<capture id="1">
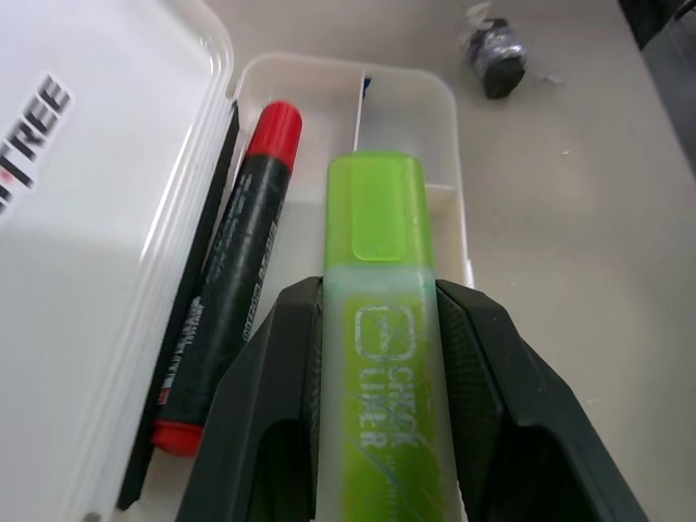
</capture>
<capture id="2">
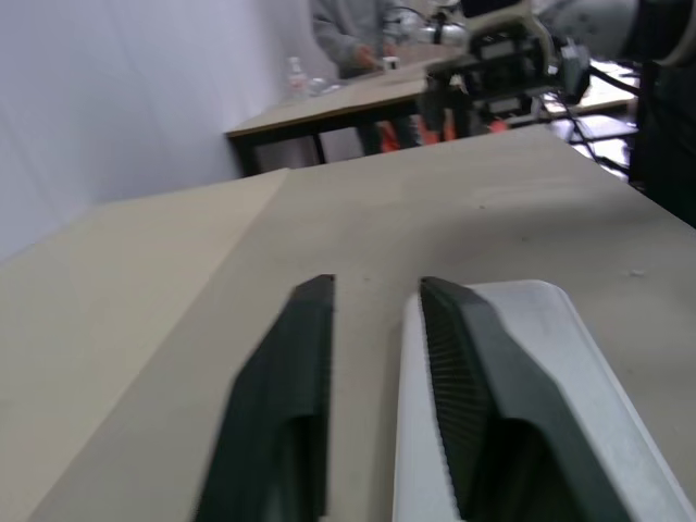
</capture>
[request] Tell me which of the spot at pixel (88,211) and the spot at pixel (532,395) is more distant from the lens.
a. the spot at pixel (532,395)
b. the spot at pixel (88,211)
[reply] b.
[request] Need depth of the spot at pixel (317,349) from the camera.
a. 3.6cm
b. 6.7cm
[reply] b.
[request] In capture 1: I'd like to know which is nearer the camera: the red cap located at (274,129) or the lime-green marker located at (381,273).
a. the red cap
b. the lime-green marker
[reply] b.
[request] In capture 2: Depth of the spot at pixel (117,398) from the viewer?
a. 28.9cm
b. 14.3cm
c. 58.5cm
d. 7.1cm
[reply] a.
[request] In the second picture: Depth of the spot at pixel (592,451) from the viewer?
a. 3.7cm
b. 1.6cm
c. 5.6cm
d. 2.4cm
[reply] c.
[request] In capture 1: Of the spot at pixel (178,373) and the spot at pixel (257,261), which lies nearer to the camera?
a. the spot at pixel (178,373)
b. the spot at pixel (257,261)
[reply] a.
